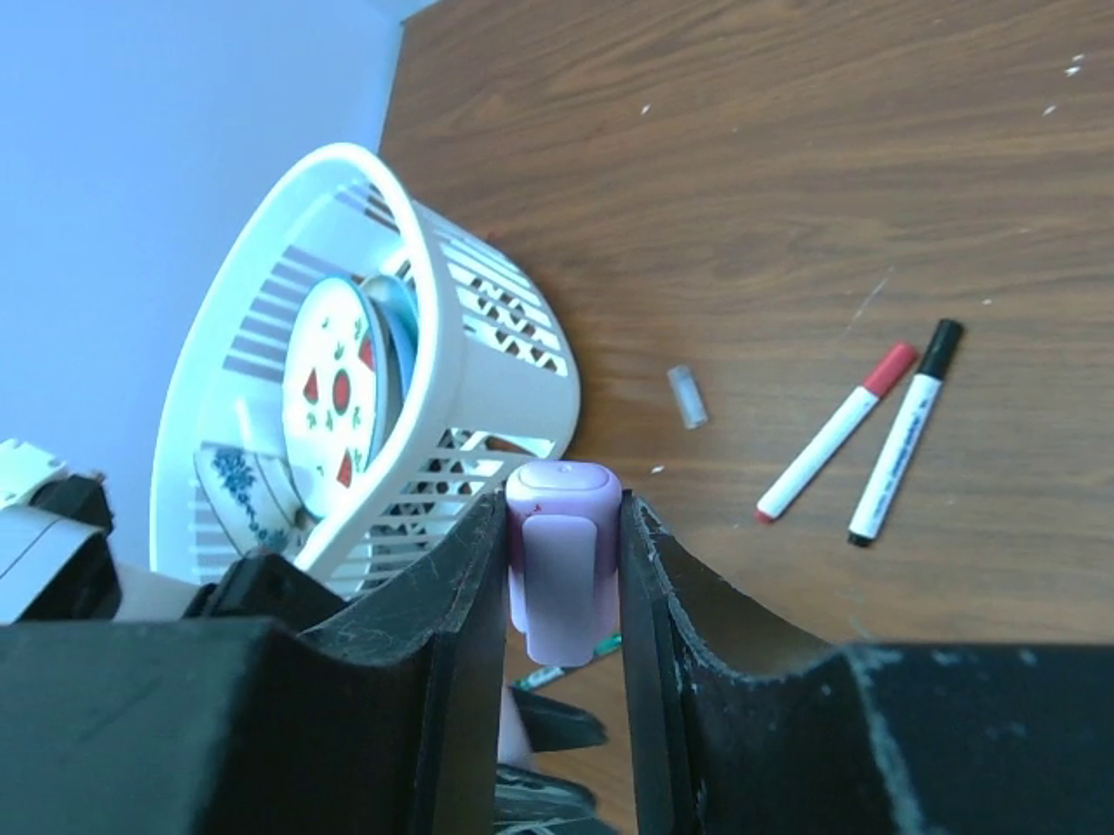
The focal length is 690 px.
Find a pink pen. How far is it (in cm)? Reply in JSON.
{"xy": [563, 503], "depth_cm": 13.4}
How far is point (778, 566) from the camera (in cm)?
38.3
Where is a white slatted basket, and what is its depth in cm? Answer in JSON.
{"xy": [493, 404], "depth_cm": 41.6}
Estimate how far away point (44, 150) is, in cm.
58.8
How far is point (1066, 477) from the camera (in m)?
0.302
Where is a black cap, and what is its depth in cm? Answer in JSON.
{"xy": [942, 347], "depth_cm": 33.7}
